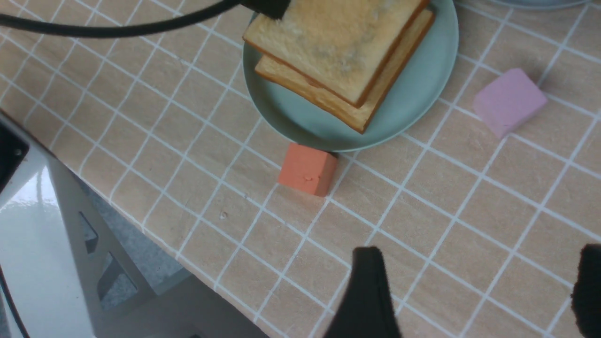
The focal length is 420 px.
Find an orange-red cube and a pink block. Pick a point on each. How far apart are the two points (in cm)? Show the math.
Orange-red cube: at (310, 163), depth ≈ 34.1 cm
Pink block: at (510, 100), depth ≈ 30.7 cm
Offset across the image ≈ 15.0 cm
Depth offset = 34.1 - 30.7 = 3.4 cm
Total distance = √(offset across the image² + depth offset²) = √(15.0² + 3.4²) = 15.4 cm
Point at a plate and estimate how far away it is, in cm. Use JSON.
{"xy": [307, 126], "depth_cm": 38.2}
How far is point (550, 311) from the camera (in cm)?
31.1
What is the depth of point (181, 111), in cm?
42.0
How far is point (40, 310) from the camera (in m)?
0.475
